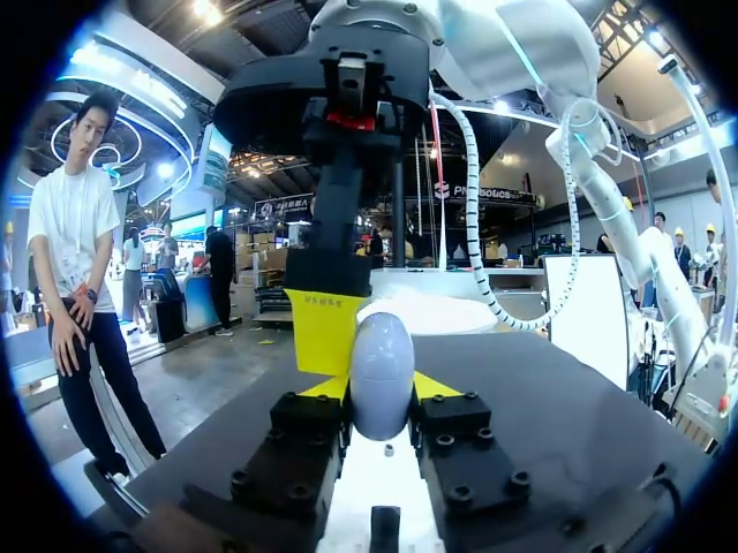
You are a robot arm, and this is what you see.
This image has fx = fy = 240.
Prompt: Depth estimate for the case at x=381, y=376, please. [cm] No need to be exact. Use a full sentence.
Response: The case at x=381, y=376 appears at a camera distance of 8 centimetres.

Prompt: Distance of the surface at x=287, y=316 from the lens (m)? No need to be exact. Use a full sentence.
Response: From the lens, the surface at x=287, y=316 is about 2.97 metres away.

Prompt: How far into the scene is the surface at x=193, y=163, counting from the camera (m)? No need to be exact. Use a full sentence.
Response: From the viewpoint of this photo, the surface at x=193, y=163 is 2.69 metres away.

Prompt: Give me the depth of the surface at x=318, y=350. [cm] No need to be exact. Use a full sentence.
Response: The estimated depth of the surface at x=318, y=350 from the camera is 10 centimetres.

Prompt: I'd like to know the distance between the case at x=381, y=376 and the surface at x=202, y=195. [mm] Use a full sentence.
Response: The distance of the case at x=381, y=376 from the surface at x=202, y=195 is about 4288 millimetres.

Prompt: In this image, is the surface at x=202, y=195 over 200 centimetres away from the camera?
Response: Yes

